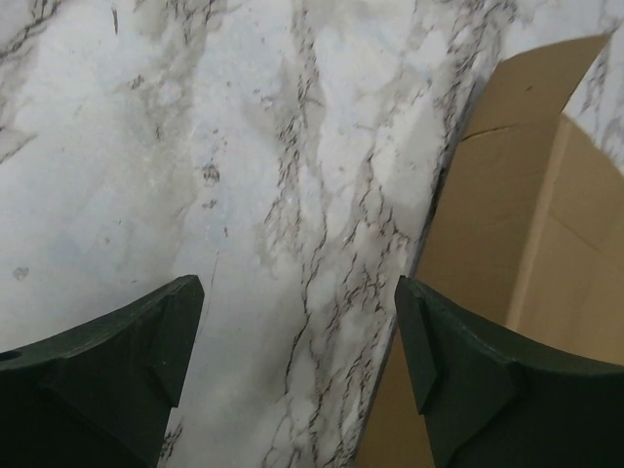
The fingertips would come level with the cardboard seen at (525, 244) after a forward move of 2 cm.
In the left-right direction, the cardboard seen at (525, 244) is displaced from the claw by 10 cm to the right.
